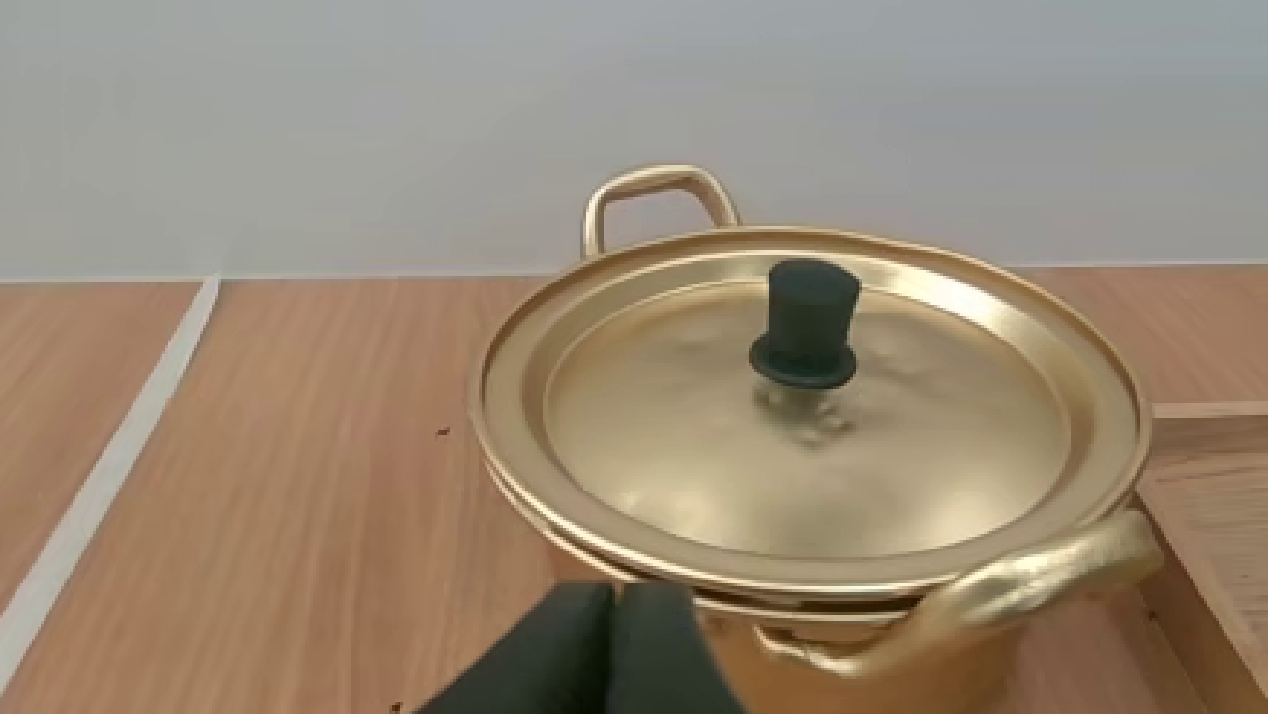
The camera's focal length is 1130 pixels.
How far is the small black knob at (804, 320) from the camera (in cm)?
28.5
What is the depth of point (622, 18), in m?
0.44
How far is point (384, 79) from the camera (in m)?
0.44
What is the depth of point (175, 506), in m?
0.35
